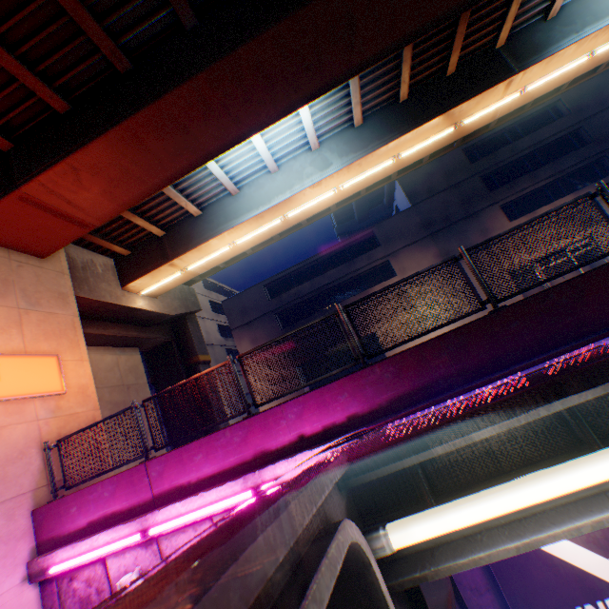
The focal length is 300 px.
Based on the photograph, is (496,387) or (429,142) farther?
(429,142)

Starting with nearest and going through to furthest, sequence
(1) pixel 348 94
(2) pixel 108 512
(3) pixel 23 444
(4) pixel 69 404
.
(2) pixel 108 512 < (3) pixel 23 444 < (4) pixel 69 404 < (1) pixel 348 94

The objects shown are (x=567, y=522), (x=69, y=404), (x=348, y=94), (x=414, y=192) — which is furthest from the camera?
(x=414, y=192)

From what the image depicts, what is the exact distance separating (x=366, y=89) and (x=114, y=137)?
800 cm

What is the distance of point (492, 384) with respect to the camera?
15.2ft

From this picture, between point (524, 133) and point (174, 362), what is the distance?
107ft

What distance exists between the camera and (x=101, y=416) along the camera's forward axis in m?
8.85

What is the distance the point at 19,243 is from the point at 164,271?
4791 millimetres

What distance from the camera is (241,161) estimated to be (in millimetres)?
10914

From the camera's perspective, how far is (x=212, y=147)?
26.6 feet

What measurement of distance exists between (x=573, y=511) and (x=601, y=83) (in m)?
37.6

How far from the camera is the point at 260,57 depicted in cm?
650

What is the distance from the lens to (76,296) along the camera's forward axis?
34.2 ft

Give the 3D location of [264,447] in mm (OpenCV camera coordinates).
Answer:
(-732, 2590, 5508)

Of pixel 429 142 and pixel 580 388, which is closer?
pixel 580 388

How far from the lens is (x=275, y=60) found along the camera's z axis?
668 centimetres

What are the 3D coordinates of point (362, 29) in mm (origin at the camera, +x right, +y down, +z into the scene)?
(1289, -6149, 6820)

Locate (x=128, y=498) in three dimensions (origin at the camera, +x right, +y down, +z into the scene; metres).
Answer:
(-3.44, 3.80, 5.97)

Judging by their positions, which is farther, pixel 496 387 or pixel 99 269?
pixel 99 269

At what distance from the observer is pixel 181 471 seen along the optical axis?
581 centimetres

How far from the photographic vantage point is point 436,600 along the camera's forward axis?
252cm

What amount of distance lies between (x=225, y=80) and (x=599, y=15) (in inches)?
496

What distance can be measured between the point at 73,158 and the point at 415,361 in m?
8.47
